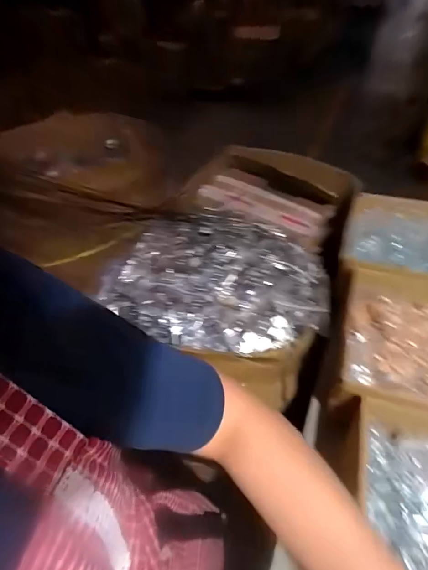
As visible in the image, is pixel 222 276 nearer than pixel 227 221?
Yes

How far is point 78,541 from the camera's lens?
0.18 m

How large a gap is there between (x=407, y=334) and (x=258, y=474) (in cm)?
42.5

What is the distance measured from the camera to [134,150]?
1.16m

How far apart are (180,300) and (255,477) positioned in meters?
0.38

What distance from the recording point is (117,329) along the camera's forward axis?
0.28 metres

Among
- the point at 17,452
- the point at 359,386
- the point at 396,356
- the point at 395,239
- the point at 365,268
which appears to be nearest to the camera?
the point at 17,452

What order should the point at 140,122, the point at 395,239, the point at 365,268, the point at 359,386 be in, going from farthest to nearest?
the point at 140,122, the point at 395,239, the point at 365,268, the point at 359,386

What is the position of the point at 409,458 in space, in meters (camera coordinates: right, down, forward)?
(0.243, 0.214, 0.429)

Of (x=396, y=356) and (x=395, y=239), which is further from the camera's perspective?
(x=395, y=239)

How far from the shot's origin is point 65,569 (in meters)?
0.17

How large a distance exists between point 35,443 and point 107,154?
47.61 inches

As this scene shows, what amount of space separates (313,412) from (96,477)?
1.496 feet

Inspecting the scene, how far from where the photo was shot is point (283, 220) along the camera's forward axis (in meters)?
0.90

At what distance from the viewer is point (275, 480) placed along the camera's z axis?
0.29m

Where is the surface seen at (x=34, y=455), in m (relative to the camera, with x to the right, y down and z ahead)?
(-0.088, 0.084, 0.171)

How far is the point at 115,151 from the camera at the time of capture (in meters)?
1.20

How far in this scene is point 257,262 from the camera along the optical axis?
0.67 m

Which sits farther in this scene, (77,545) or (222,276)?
(222,276)

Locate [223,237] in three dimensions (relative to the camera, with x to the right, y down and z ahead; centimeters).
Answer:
(1.8, -9.4, 68.5)

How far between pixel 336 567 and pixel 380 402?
9.83 inches

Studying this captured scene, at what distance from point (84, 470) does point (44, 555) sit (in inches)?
1.51

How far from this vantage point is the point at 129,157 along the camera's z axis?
1194 mm
